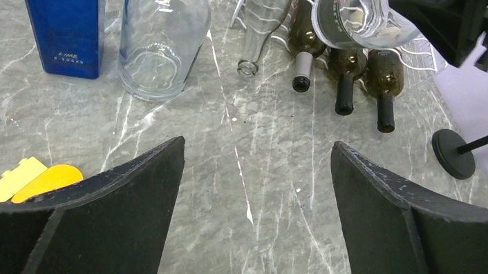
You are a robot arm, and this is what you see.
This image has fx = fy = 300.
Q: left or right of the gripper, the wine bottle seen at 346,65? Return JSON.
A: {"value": "right"}
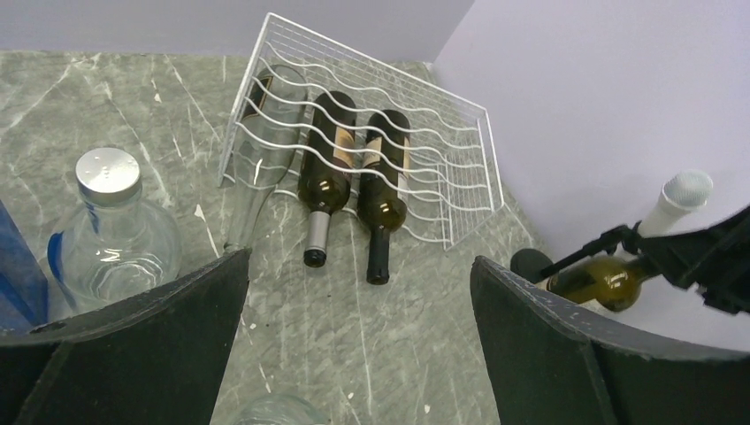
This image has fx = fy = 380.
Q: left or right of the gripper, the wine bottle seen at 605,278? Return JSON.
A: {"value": "right"}
